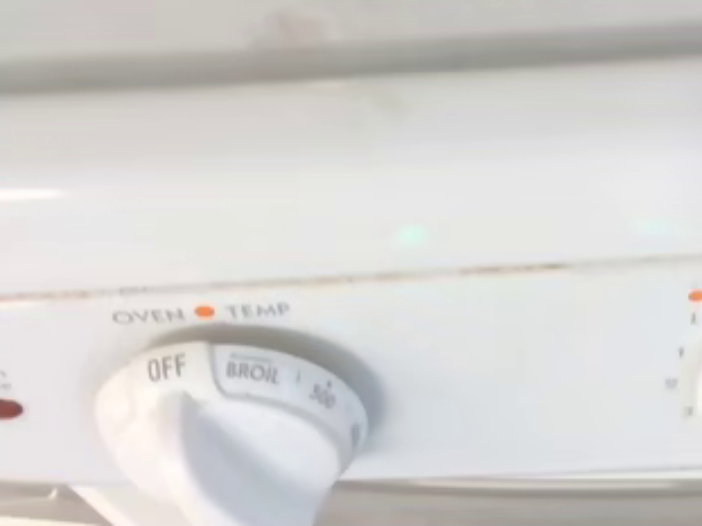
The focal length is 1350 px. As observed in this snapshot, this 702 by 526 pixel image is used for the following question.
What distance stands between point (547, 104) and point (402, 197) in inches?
1.30

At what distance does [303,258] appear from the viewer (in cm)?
27.6

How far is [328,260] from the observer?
27.6 cm

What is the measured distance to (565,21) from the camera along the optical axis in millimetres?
274

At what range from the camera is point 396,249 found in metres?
0.27

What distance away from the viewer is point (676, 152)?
0.26 m

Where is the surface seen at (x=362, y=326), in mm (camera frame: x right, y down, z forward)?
(2, 14, 295)

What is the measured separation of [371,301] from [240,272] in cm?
2.9

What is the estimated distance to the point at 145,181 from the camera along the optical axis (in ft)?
0.86

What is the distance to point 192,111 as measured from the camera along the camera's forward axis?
26.4 centimetres

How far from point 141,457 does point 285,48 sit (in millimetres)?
97

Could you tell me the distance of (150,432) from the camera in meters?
0.30

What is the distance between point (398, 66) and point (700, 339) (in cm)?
9.2

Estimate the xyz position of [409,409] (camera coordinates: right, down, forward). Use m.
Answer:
(0.014, 0.035, 0.321)

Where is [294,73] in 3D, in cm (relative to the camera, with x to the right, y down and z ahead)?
(-1.1, -3.8, 27.4)

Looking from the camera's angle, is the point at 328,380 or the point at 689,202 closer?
the point at 689,202

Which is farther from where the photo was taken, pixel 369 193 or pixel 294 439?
pixel 294 439

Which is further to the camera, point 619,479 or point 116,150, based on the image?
point 619,479

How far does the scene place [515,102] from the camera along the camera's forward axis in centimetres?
26.0

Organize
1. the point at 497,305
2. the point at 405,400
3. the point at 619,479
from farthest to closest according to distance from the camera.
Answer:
the point at 619,479 > the point at 405,400 > the point at 497,305

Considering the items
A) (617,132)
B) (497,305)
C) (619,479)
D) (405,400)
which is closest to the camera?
(617,132)

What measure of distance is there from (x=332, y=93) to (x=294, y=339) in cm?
6.1

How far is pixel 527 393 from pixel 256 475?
0.07m
